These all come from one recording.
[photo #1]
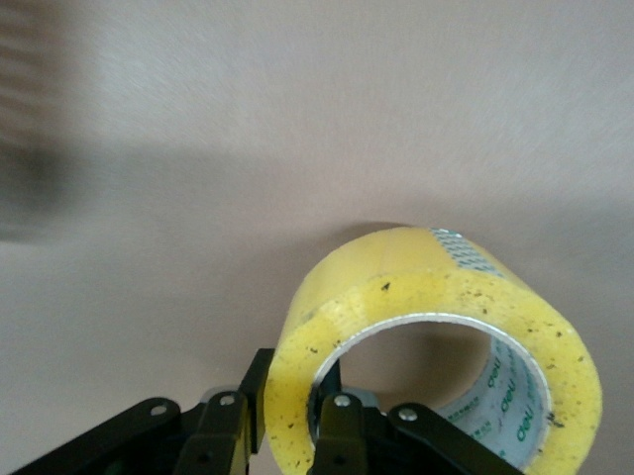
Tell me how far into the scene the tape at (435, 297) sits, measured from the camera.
About 11.6 cm
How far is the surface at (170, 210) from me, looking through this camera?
About 19.1 cm
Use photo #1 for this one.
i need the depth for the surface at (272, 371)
About 12.8 cm
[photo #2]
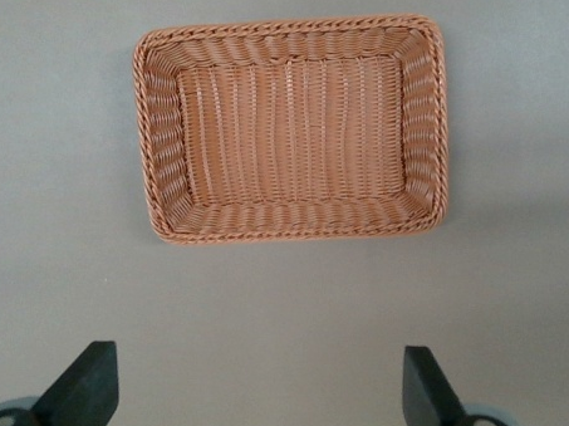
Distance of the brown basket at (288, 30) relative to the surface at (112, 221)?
About 33.2 cm
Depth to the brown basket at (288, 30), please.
About 52.5 cm
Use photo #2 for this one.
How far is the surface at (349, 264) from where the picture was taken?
About 64.0 cm
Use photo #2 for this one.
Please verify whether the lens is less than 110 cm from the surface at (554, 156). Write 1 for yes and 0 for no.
1
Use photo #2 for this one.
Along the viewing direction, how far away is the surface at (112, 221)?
About 64.0 cm
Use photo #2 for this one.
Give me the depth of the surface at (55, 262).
About 65.4 cm
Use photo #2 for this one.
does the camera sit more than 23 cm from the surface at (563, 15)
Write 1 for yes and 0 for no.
1
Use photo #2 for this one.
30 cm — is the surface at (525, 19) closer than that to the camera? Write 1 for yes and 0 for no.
0
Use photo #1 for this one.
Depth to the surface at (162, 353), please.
About 21.1 cm
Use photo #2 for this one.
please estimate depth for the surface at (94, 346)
About 15.1 cm
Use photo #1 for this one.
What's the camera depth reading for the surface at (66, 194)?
About 19.3 cm
